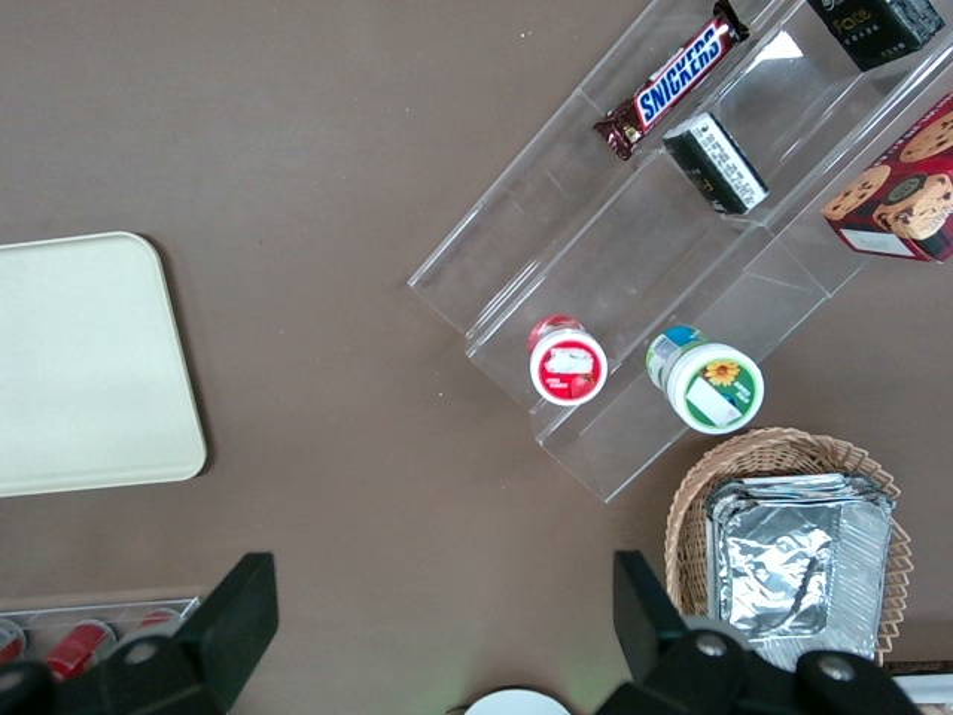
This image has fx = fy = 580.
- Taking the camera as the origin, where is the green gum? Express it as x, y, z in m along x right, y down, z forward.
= 0.138, 0.014, 0.349
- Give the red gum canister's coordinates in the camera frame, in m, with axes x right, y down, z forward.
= 0.060, 0.002, 0.408
